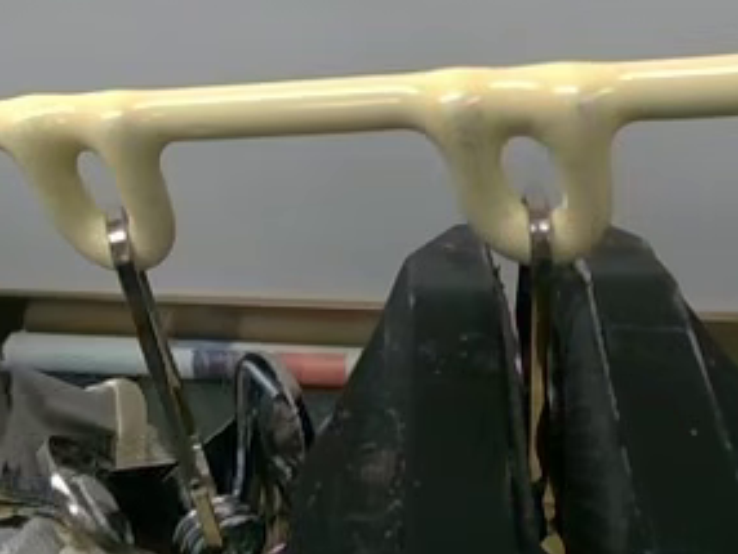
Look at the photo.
**Question:** Find the distance between the spot at x=514, y=112 and the spot at x=393, y=302. Report lengths in cm. Roughly is fine.
**Answer:** 2 centimetres.

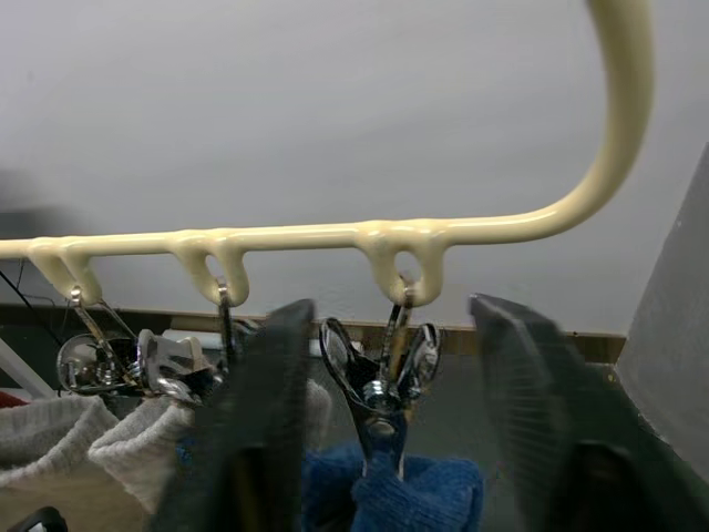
**Question:** Find the distance between the spot at x=198, y=246 and the spot at x=484, y=304. Report lengths in cm. Roughly is fine.
**Answer:** 8 centimetres.

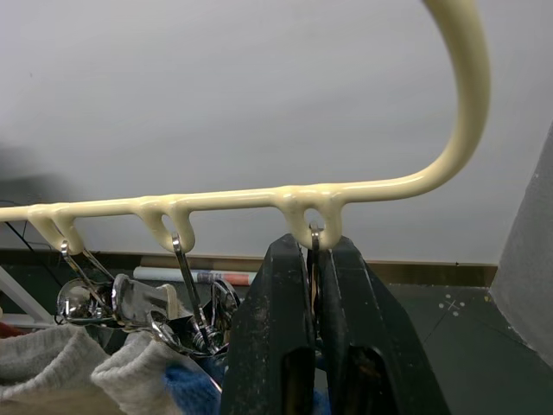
**Question:** Find the distance between the spot at x=522, y=342 and the spot at x=102, y=210. Report lengths in cm. Roughly is fine.
**Answer:** 109 centimetres.

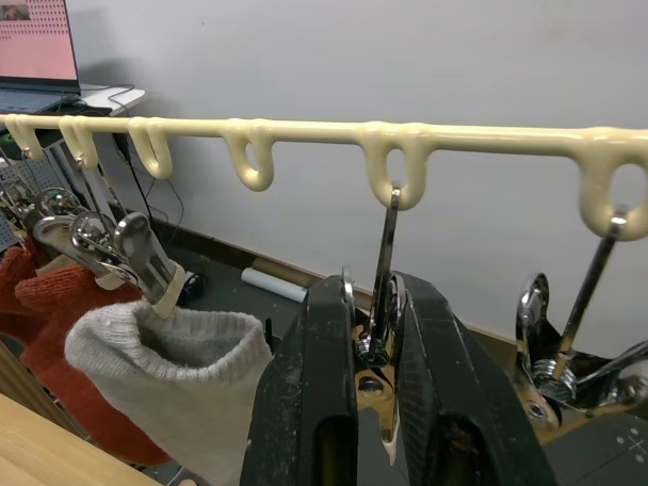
**Question:** Find the distance between the spot at x=595, y=159 and the spot at x=69, y=78. Report lengths in cm. Roughly is fine.
**Answer:** 126 centimetres.

